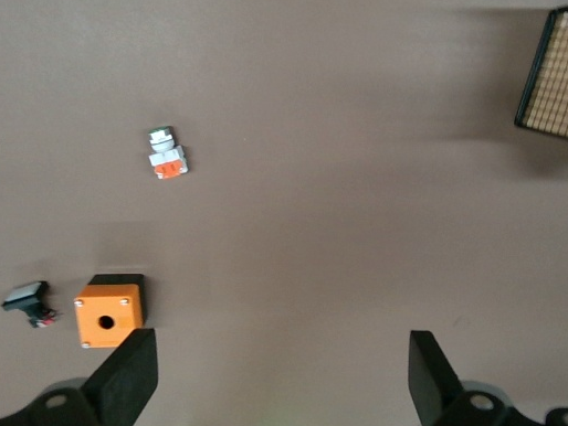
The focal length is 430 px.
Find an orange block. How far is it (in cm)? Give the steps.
Pixel: (108, 309)
Opposite edges: (109, 285), (109, 347)
Span in pixels = 347 − 285 = 62 px
True span ≈ 8.4 cm
Distance from the camera = focal length × true span / span in pixels = 430 × 8.4 / 62 = 58.3 cm
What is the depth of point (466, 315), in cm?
69.2
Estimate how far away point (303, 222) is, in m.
0.62
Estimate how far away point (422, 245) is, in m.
0.65
